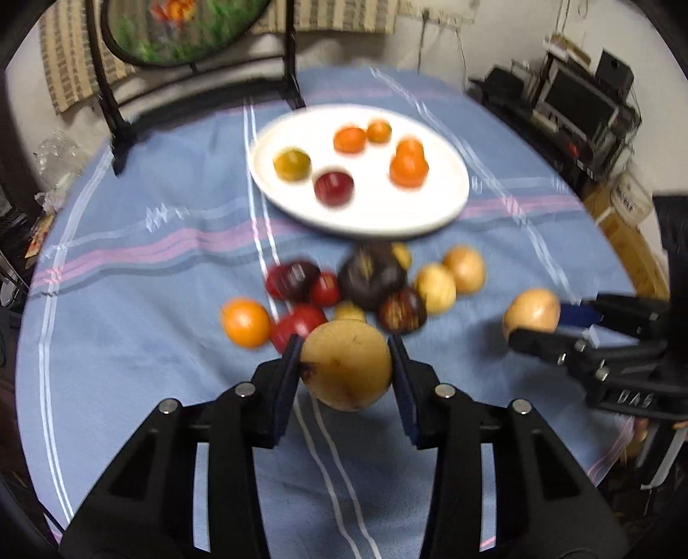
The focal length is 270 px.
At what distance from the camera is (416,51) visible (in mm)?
848

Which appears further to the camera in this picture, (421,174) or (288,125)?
(288,125)

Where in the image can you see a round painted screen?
[180,30]

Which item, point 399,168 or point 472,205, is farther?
point 472,205

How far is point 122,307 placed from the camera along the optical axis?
0.184 m

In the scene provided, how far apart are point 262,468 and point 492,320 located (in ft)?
0.729

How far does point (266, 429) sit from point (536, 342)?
142 mm

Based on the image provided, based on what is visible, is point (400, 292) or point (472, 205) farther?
point (472, 205)

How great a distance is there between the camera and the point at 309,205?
258 millimetres

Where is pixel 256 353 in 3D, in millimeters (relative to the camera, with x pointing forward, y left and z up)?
(185, 66, -61)

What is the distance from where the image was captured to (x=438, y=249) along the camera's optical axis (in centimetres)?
24.9

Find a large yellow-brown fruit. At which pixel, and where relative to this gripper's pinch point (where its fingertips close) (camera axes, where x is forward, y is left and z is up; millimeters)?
(346,366), offset (-34, -1, -1)

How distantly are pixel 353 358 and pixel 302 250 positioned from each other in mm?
152

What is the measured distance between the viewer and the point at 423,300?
19.0 centimetres

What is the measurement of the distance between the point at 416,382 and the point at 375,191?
0.236 m

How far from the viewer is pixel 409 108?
40.7 cm

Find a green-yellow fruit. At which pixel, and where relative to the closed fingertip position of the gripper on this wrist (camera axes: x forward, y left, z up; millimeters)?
(292, 164), offset (124, 53, 146)

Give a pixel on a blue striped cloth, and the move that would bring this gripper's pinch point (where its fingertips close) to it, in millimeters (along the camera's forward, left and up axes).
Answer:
(150, 257), offset (87, 197, 50)

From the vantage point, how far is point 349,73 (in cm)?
49.5

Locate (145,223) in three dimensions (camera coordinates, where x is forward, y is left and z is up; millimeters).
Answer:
(241, 231, 57)

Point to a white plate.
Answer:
(430, 214)

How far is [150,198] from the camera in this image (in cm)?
26.1
